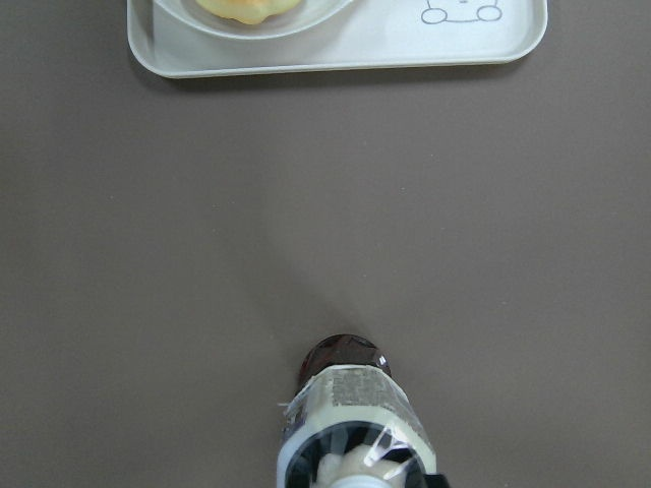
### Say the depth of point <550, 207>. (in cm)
I'd say 34.6 cm.

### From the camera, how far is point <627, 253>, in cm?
34.4 cm or so.

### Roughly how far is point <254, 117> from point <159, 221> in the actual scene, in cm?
Approximately 10.5 cm.

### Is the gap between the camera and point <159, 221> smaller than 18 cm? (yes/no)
no

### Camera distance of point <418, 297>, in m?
Approximately 0.345 m.

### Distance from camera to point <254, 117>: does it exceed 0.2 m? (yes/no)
yes

